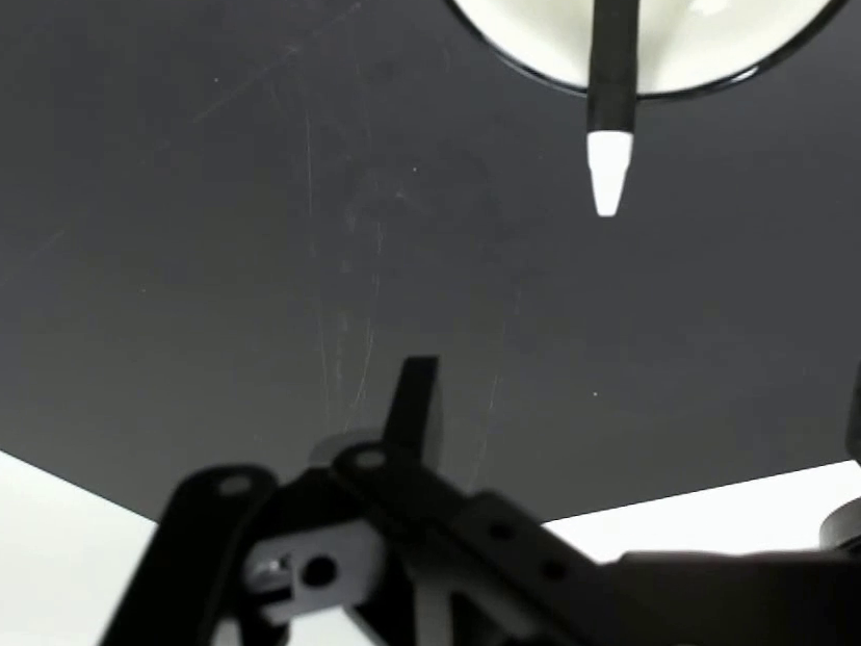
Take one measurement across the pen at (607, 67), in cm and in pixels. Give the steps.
Physical size ≈ 1.1 cm
Endpoints: (588, 67), (638, 68)
Size in the image = √((638 − 588)² + (68 − 67)²) = 50 px
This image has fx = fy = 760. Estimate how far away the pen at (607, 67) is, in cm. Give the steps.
Distance = focal length × physical size ÷ size in the image = 760 × 1.1 ÷ 50 = 16.7 cm
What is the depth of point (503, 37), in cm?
18.5
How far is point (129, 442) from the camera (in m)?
0.630
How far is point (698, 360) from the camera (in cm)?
41.1
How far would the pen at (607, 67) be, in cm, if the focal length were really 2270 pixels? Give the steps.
Distance = focal length × physical size ÷ size in the image = 2270 × 1.1 ÷ 50 = 49.9 cm
